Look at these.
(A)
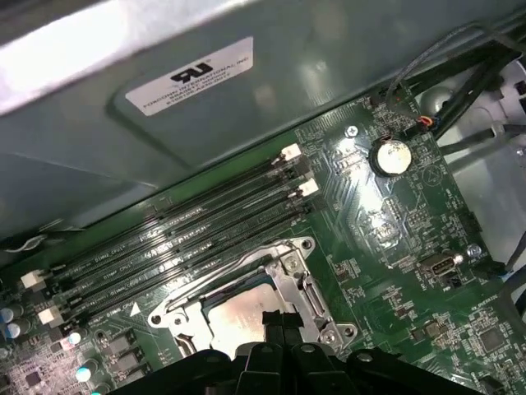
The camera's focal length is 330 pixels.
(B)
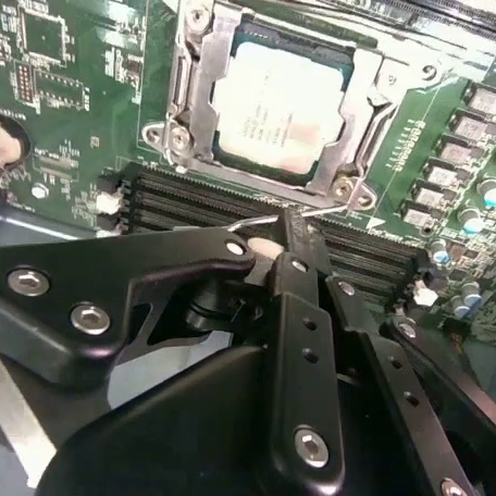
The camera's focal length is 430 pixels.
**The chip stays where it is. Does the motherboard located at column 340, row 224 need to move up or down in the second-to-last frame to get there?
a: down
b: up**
a

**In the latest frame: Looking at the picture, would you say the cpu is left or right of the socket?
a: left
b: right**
b

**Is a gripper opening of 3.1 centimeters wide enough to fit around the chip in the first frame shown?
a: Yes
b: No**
a

